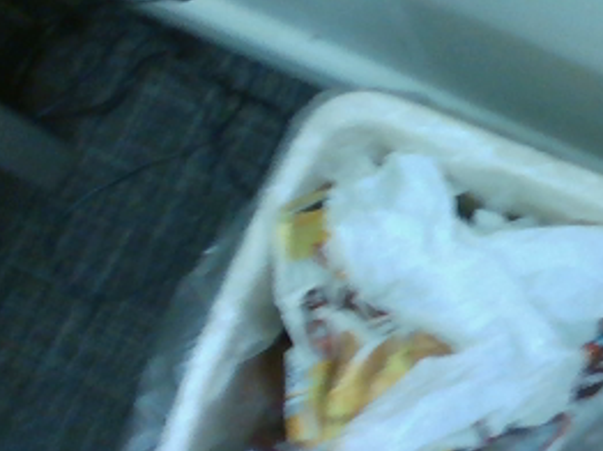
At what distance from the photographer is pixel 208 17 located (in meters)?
1.019

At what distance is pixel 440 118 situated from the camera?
2.254ft

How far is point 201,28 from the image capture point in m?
1.036

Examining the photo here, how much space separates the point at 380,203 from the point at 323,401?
0.101 metres

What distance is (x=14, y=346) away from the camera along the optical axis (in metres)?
1.050

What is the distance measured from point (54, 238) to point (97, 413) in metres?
0.133

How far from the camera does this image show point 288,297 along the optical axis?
2.247ft

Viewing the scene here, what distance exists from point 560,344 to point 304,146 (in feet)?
0.522

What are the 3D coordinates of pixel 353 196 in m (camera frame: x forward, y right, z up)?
(0.696, 0.025, 0.014)

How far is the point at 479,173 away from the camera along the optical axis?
693 mm

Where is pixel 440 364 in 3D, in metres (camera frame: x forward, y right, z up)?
(0.690, 0.068, -0.069)

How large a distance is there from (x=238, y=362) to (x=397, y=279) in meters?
0.090

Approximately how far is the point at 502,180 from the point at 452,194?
3.9 cm

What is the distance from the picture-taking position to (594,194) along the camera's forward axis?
667 mm

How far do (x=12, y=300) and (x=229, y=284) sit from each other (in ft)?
1.406

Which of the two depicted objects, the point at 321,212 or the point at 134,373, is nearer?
the point at 321,212

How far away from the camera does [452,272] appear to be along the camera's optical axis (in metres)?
0.700

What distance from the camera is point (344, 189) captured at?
0.694 m

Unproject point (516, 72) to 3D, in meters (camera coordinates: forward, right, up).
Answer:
(0.824, 0.128, 0.092)

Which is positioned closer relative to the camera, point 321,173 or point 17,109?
point 321,173

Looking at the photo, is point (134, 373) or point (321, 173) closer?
point (321, 173)
